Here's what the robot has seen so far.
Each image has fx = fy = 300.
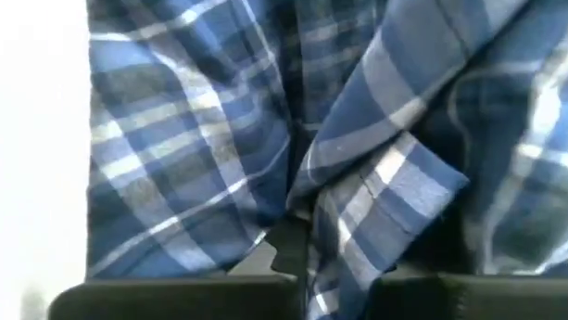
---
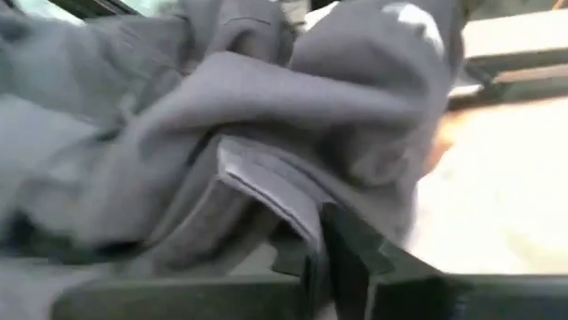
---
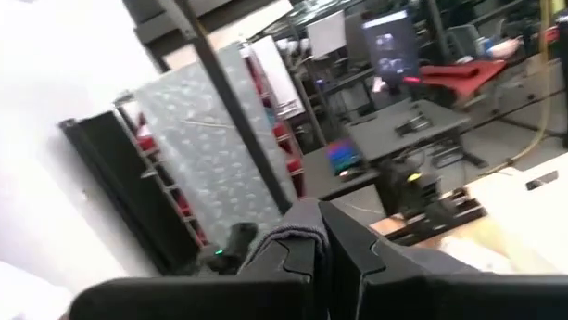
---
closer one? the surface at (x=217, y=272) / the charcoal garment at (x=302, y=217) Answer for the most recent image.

The charcoal garment at (x=302, y=217).

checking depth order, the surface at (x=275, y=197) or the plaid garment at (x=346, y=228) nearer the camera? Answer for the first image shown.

The plaid garment at (x=346, y=228).

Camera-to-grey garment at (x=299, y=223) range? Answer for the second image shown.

0.083 metres.

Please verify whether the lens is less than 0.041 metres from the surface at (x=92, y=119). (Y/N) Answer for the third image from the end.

N.

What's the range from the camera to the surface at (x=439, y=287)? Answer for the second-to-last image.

0.039 metres.

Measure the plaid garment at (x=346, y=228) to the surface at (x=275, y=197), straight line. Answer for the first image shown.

0.037 metres.

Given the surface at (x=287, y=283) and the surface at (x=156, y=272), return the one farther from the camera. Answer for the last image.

The surface at (x=156, y=272).

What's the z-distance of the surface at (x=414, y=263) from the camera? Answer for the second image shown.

0.063 metres.

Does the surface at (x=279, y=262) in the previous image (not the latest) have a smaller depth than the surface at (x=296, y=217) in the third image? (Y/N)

Y.

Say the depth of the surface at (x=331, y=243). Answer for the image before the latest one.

0.088 metres.

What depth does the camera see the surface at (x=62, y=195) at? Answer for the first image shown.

0.098 metres.

